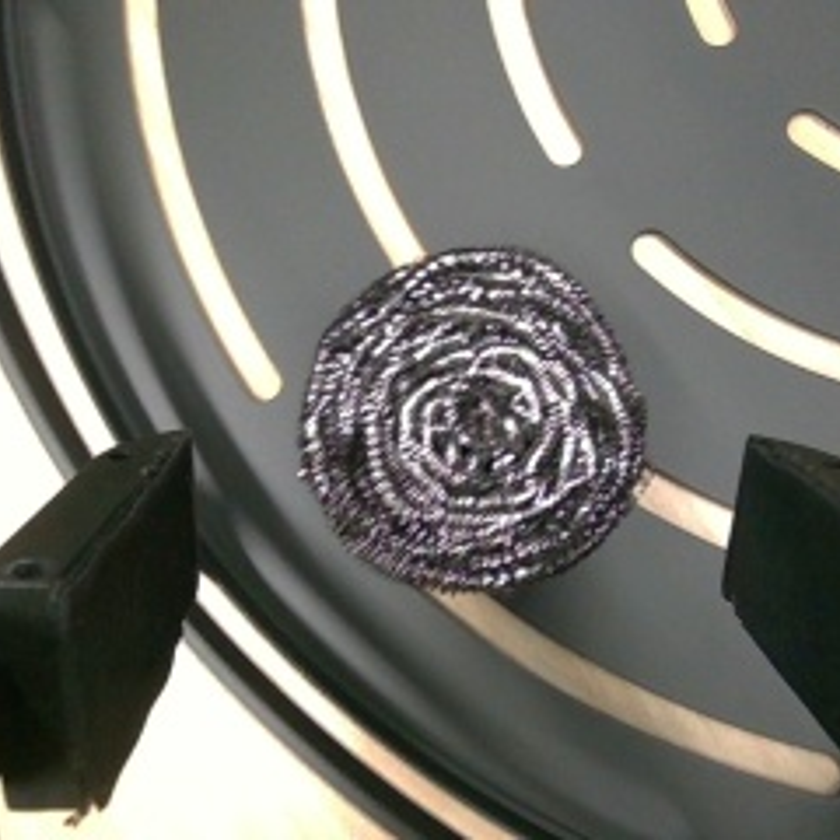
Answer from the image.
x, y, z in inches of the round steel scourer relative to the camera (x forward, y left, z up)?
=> (4.8, -0.5, 0.0)
